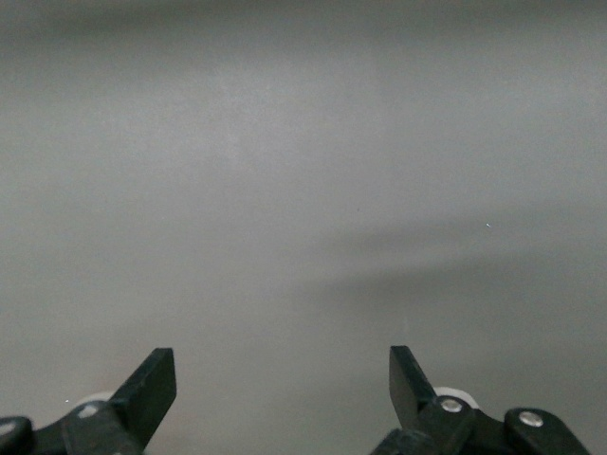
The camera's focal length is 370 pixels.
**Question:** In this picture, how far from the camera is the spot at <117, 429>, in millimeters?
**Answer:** It's 99 mm away.

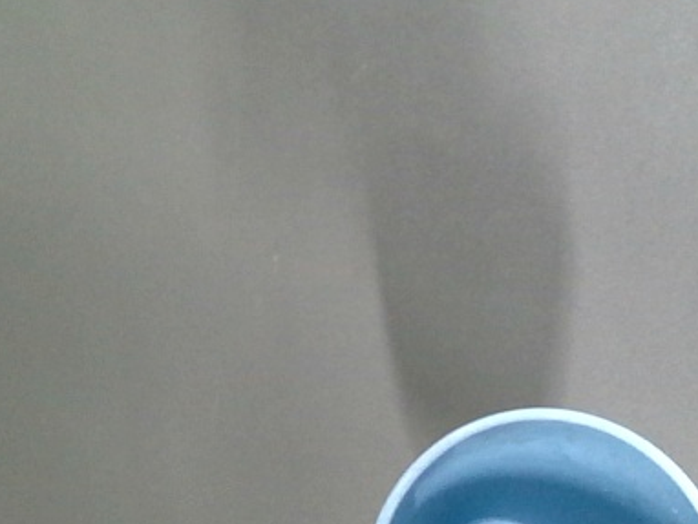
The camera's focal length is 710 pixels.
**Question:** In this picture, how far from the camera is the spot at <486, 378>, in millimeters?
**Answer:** It's 293 mm away.

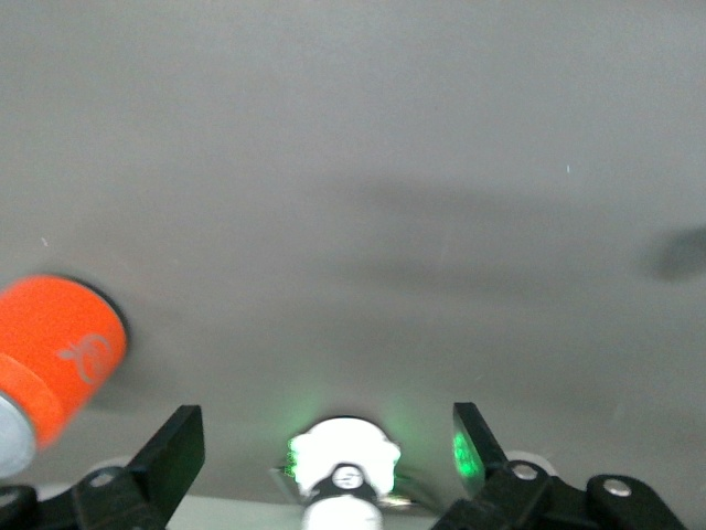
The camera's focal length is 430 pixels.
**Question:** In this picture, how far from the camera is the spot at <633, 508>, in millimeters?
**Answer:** It's 90 mm away.

